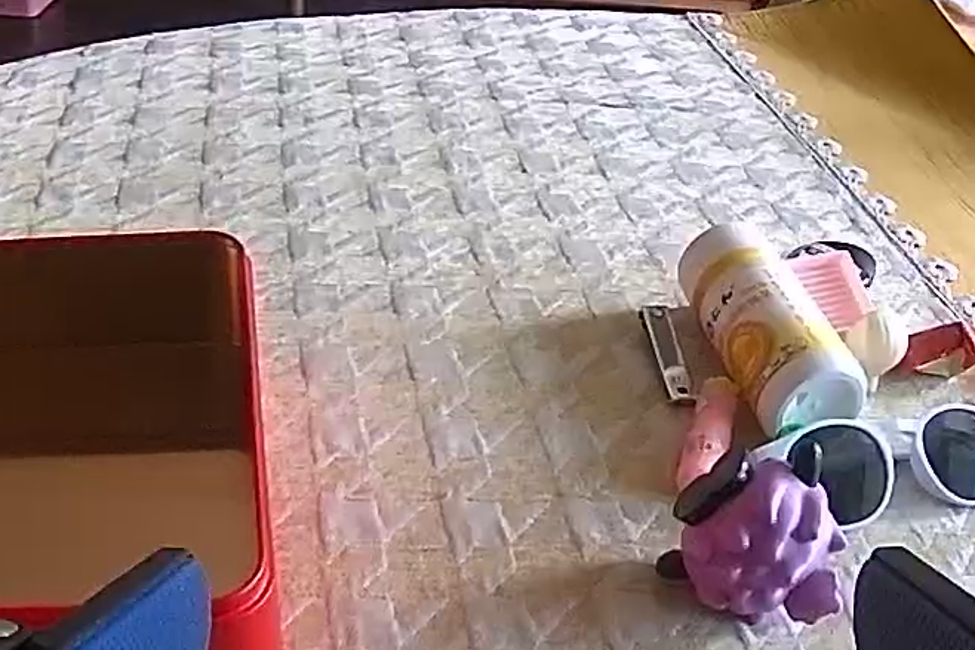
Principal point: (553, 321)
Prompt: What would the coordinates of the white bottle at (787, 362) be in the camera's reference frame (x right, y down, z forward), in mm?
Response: (96, 24, 411)

